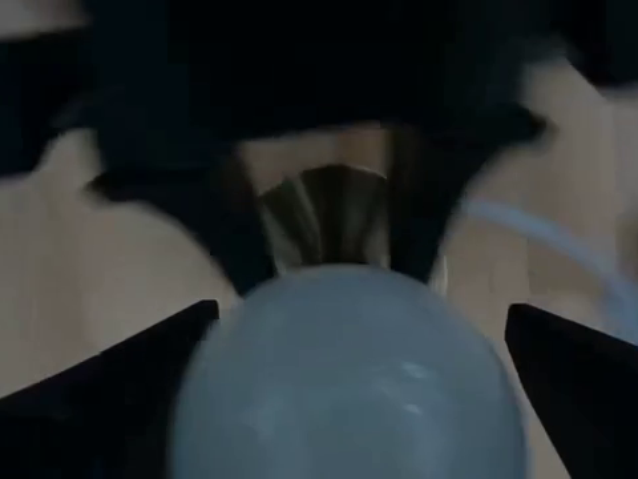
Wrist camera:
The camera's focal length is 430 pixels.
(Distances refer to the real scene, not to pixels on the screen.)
Kindly provide the distance between pixel (546, 362) and pixel (137, 339). About 3.2 inches.
Which one is more distant from the lens: pixel (112, 293) or pixel (241, 200)? Pixel (112, 293).
How far away from the viewer does pixel (546, 362) sit? About 3.5 inches.
How far away from the viewer does pixel (149, 385) sit? About 2.9 inches.
